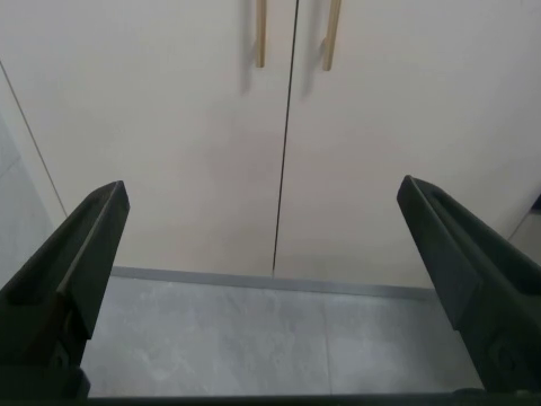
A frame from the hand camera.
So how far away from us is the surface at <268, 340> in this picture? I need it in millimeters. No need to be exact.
820 millimeters.
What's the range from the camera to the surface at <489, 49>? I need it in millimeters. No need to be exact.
460 millimeters.
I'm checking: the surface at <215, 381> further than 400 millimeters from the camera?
Yes.
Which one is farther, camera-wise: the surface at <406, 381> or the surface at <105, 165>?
The surface at <406, 381>.
